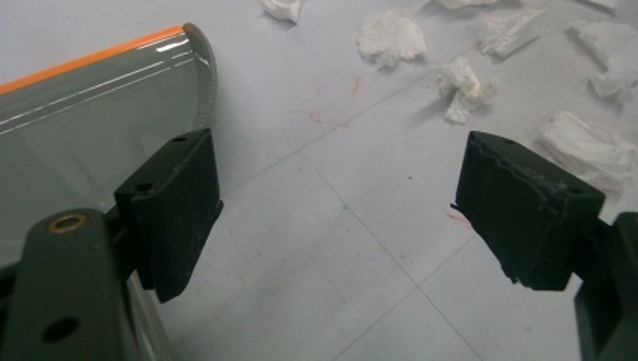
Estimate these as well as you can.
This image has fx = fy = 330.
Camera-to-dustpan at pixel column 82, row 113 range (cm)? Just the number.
19.3
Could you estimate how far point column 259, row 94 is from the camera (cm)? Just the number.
20.5
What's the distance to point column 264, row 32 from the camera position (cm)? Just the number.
23.5
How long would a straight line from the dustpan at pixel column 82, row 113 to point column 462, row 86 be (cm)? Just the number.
22.7
